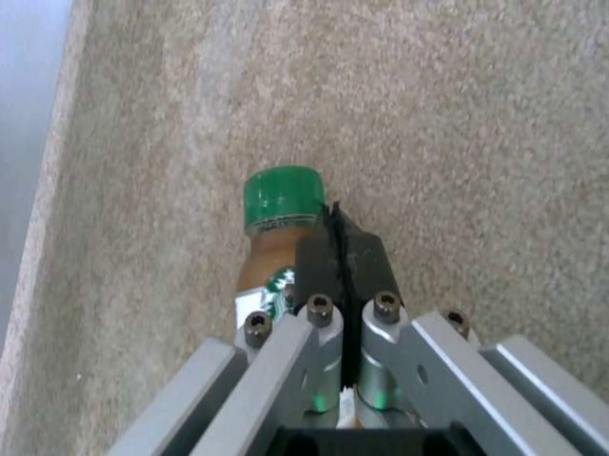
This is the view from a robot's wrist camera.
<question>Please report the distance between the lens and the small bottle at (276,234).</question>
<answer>The small bottle at (276,234) lies at roughly 5.0 in from the camera.</answer>
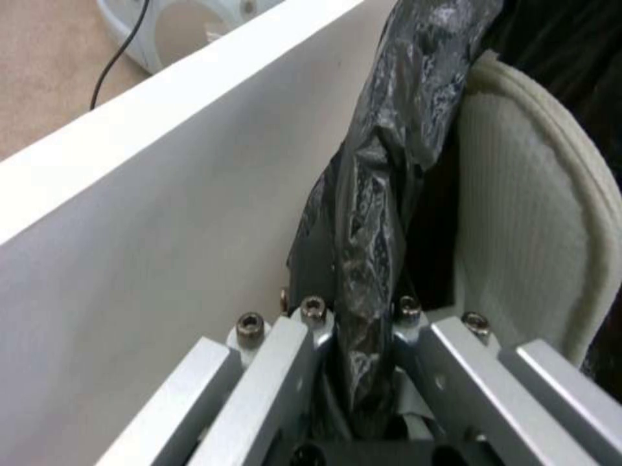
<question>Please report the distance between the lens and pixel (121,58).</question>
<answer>Pixel (121,58) lies at roughly 32.9 in from the camera.</answer>
